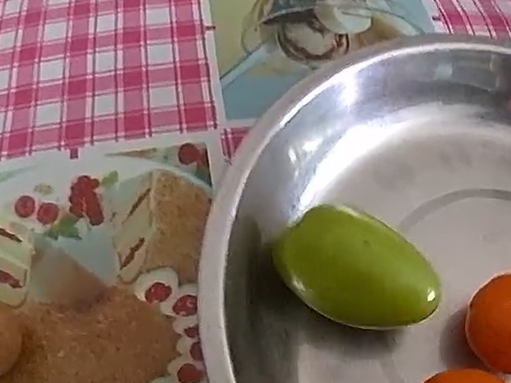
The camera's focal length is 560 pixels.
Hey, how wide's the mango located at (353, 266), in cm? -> Approximately 3.6 cm.
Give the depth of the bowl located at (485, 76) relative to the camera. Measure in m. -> Its depth is about 0.229 m.
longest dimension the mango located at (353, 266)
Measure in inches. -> Maybe 2.2 in.
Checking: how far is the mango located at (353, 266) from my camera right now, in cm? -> Maybe 17.5 cm.
